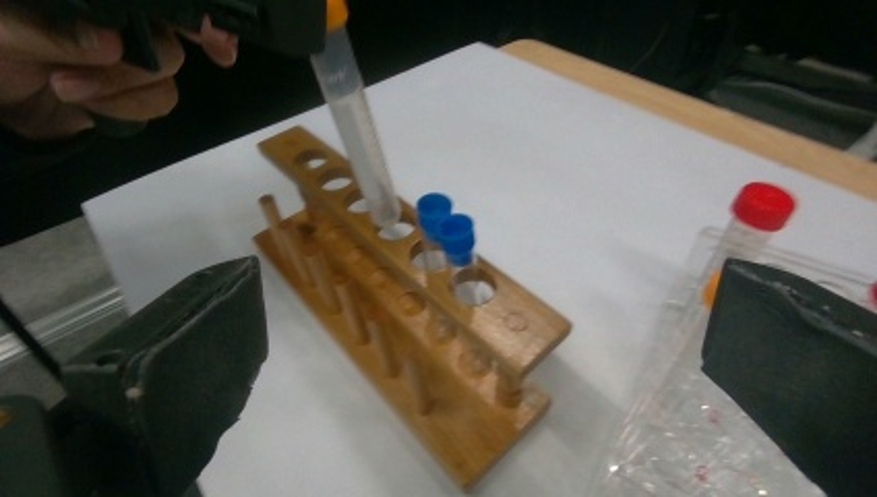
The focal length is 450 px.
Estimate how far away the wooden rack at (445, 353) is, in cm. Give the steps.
Actual size ≈ 24.2 cm
Opposite edges: (265, 154), (532, 422)
Size in the image = √((532 - 265)² + (422 - 154)²) = 378 px
Depth = focal length × actual size / size in the image = 450 × 24.2 / 378 = 28.8 cm
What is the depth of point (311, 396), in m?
0.271
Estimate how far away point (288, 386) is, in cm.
27.6
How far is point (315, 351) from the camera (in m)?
0.293
